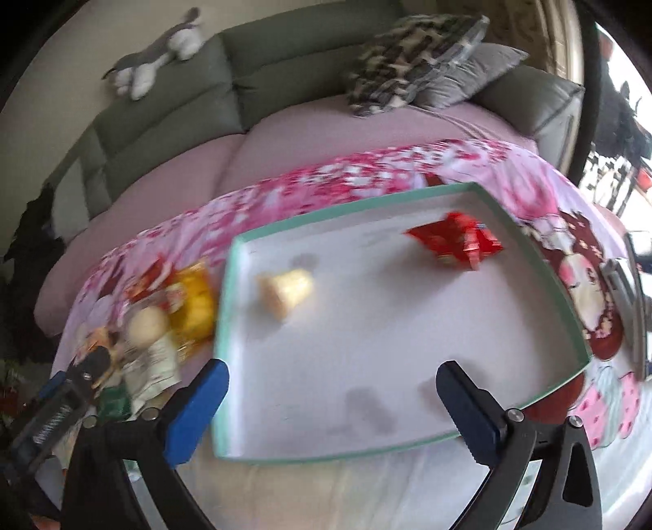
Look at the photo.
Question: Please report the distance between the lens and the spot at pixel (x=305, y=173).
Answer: Roughly 376 millimeters.

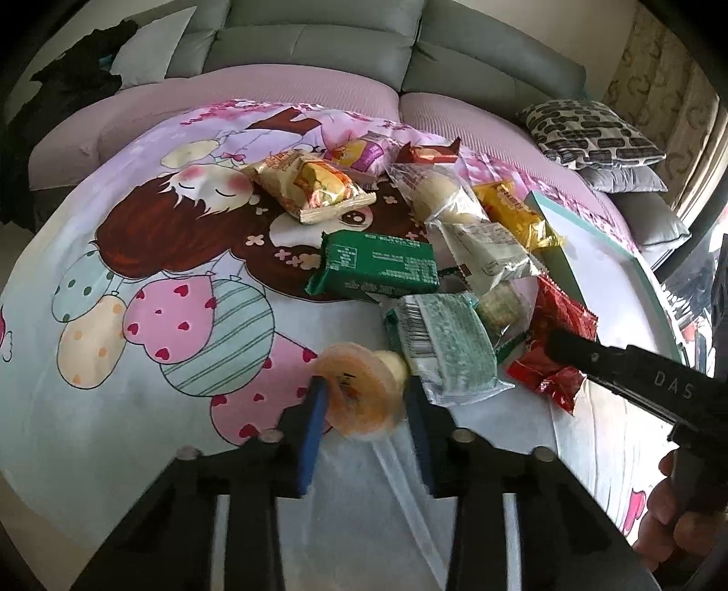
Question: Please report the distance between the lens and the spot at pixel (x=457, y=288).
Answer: Roughly 188 millimeters.

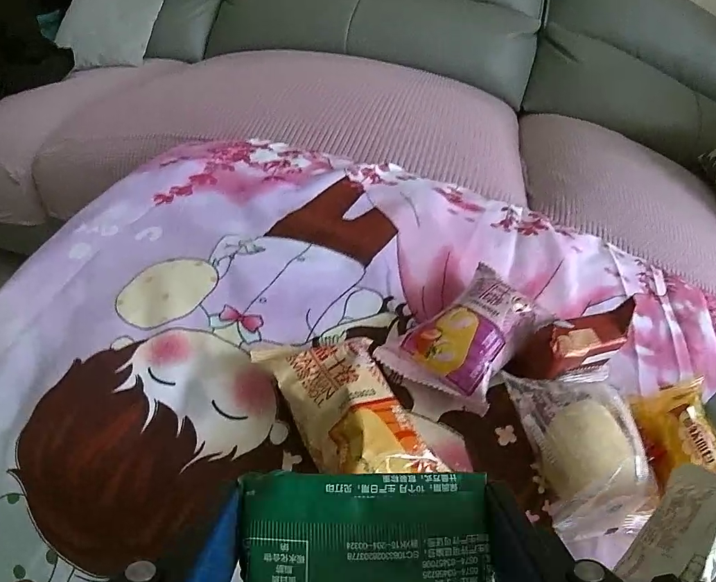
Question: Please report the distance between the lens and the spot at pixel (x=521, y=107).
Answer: Roughly 866 millimeters.

